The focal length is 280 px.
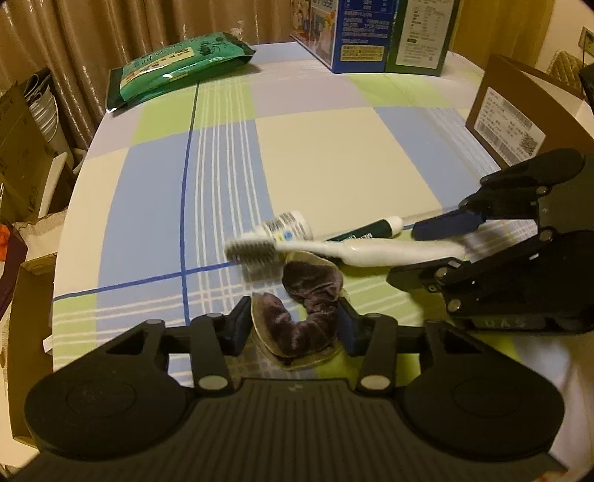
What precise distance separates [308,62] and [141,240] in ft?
1.20

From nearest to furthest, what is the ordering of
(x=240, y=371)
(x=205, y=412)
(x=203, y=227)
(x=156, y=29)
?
(x=205, y=412)
(x=240, y=371)
(x=203, y=227)
(x=156, y=29)

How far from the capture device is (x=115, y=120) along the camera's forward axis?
29.1cm

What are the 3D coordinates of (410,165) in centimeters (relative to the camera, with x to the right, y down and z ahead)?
(11.3, -7.1, 24.8)

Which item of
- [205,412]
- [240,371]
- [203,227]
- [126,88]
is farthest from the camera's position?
[126,88]

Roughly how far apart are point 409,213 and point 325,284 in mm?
113

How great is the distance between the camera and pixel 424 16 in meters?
0.29

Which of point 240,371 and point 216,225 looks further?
point 216,225

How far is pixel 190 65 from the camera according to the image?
12.06 inches

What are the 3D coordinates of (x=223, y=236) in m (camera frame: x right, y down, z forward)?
(-0.052, -0.001, 0.199)

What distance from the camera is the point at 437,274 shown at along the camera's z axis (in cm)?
14.0

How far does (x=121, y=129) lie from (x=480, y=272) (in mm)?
380

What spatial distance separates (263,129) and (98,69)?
1.26 meters

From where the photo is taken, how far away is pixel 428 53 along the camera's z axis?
13.63 inches

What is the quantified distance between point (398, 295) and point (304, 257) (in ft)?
0.24

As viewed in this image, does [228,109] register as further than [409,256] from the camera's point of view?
Yes

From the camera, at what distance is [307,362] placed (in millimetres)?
142

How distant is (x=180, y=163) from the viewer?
0.790ft

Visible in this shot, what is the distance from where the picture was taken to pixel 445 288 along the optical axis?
5.27 inches

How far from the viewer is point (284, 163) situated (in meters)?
0.24

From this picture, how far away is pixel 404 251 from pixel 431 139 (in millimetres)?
183

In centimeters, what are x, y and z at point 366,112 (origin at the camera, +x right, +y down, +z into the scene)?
(8.4, -14.7, 29.5)

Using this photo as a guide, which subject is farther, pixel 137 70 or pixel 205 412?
pixel 137 70
